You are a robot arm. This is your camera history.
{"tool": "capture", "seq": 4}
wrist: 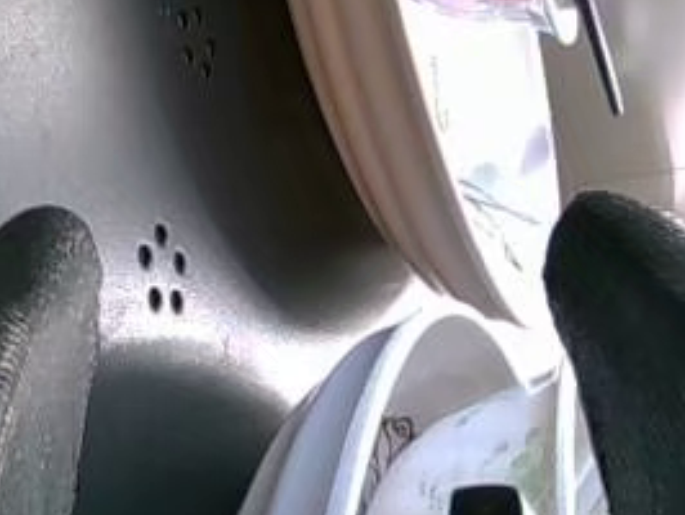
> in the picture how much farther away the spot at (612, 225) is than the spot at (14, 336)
Roughly 2.4 centimetres
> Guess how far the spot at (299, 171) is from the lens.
Roughly 27.3 centimetres
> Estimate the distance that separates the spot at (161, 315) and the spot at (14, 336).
Roughly 12.5 centimetres
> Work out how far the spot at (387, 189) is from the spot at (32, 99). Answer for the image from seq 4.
Roughly 11.9 centimetres
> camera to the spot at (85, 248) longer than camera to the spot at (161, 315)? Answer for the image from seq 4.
No
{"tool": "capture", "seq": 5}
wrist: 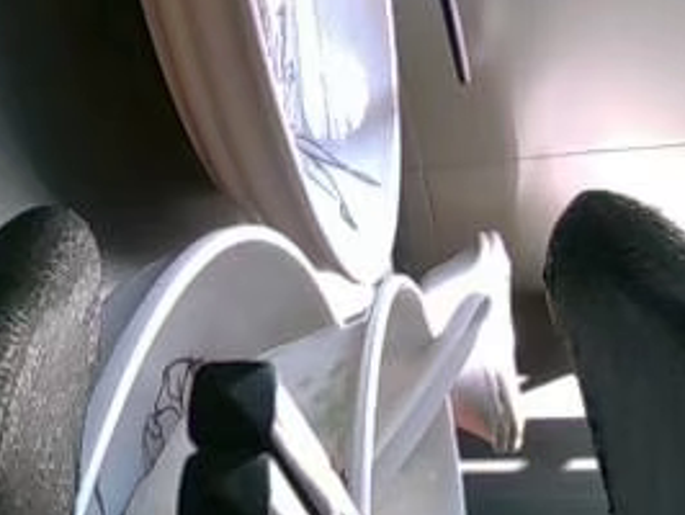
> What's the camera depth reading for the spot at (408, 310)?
Roughly 23.0 centimetres
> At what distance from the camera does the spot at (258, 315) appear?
Roughly 23.1 centimetres
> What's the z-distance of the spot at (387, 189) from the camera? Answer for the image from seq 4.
Roughly 26.9 centimetres
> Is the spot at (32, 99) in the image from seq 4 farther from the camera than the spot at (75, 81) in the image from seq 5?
No
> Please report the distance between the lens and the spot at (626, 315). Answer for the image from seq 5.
Roughly 8.8 centimetres
